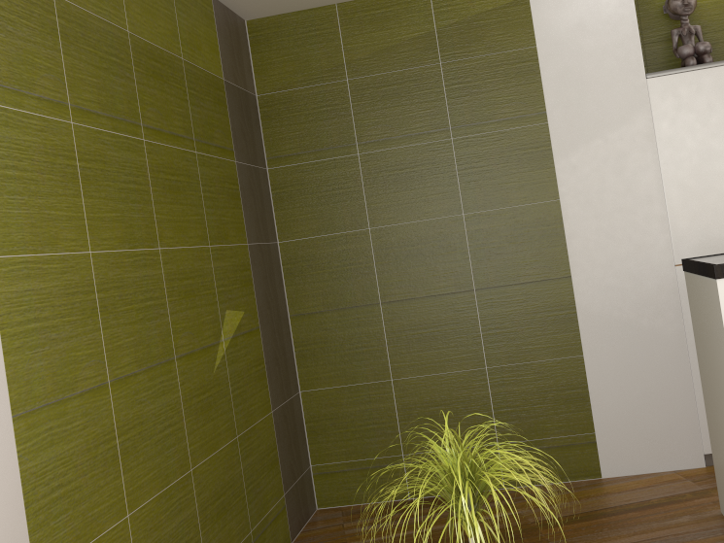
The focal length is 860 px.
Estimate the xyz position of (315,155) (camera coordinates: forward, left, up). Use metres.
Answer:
(4.77, 0.26, 0.64)

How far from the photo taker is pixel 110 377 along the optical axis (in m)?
2.79

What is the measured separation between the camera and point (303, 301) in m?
4.82

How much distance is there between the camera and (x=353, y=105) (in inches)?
186

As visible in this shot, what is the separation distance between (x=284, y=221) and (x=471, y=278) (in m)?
1.09

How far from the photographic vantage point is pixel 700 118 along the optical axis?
172 inches

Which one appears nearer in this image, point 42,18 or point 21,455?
point 21,455

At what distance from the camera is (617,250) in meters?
4.49

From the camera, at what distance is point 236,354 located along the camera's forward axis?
3941 millimetres

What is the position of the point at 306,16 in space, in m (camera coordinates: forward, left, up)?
(4.74, 0.31, 1.41)

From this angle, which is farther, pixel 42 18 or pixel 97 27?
pixel 97 27

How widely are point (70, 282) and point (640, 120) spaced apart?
3.06 meters

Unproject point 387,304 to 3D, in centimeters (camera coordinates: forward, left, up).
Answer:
(473, -14, -18)

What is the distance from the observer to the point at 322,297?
189 inches

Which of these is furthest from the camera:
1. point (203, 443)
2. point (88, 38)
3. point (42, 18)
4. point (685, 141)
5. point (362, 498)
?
point (362, 498)

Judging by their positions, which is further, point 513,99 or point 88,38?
point 513,99

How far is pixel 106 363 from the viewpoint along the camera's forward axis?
2.78 m

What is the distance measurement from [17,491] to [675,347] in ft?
11.0

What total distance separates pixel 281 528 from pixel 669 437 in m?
2.05

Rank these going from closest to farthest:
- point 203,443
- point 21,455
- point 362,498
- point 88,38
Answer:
point 21,455
point 88,38
point 203,443
point 362,498

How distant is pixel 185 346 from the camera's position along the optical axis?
3.39 meters

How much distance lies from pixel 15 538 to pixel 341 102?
3060mm

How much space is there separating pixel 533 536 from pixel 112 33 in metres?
2.75
